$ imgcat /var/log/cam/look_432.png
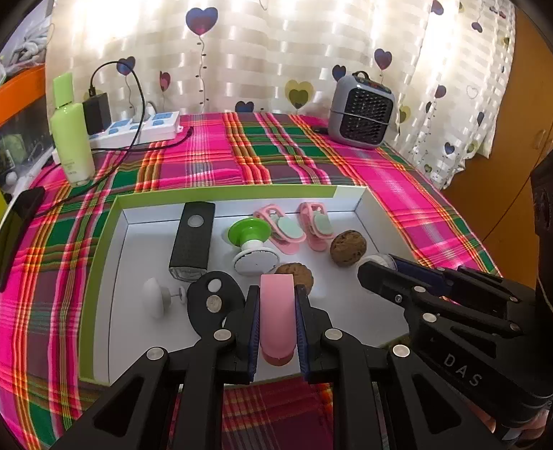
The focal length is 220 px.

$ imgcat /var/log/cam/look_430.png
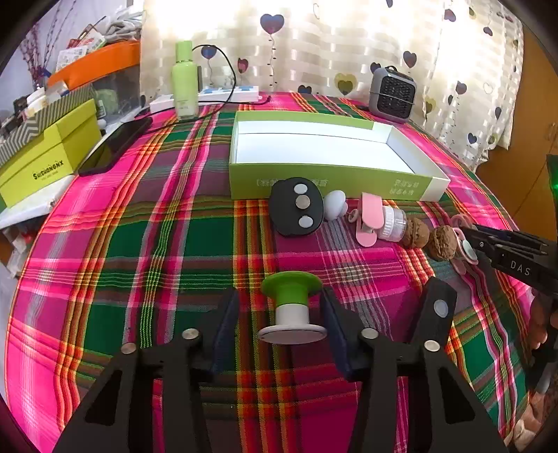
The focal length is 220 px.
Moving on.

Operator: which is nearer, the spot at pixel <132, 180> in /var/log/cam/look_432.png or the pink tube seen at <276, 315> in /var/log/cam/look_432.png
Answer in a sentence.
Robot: That would be the pink tube seen at <276, 315> in /var/log/cam/look_432.png.
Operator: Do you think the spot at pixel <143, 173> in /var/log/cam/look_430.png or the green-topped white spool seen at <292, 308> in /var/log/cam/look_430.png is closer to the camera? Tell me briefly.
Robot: Should be the green-topped white spool seen at <292, 308> in /var/log/cam/look_430.png.
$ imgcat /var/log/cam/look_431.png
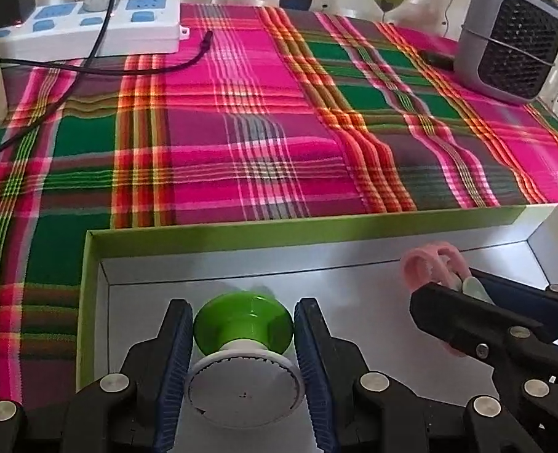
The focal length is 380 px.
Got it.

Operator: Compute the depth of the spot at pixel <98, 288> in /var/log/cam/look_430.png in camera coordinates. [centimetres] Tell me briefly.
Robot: Somewhere near 11 cm.
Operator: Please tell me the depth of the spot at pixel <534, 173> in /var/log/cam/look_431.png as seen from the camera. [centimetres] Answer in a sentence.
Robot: That's 26 cm.
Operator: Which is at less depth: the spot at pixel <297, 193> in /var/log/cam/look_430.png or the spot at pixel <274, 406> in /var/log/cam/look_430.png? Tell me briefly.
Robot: Should be the spot at pixel <274, 406> in /var/log/cam/look_430.png.
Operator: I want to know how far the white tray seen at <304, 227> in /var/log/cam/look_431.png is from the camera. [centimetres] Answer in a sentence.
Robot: It's 14 cm away.
